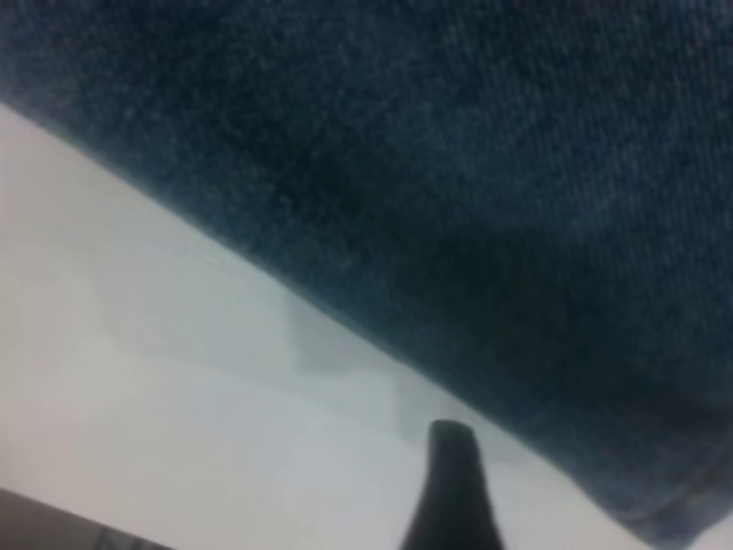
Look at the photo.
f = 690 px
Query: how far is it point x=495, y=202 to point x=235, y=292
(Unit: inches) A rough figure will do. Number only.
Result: 2
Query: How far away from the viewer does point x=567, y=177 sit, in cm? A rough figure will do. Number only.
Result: 9
